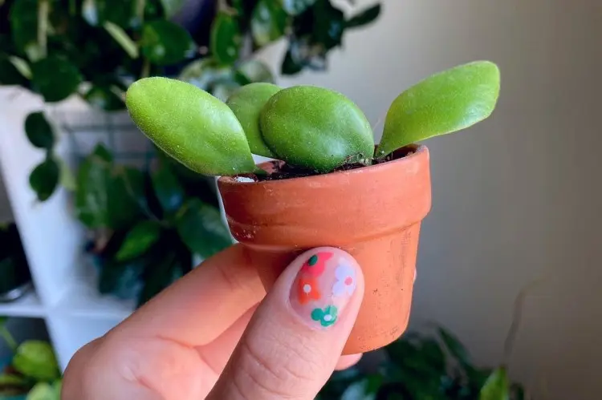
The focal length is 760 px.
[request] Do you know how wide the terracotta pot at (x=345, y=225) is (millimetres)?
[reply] 54
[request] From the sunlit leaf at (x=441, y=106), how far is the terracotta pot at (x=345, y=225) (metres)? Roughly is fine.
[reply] 0.04
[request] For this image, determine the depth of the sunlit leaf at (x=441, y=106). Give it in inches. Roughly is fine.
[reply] 8
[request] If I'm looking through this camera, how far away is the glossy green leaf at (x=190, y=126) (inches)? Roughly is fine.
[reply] 8
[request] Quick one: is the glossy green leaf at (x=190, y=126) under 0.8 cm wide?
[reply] no
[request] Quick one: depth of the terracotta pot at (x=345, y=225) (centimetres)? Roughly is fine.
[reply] 20
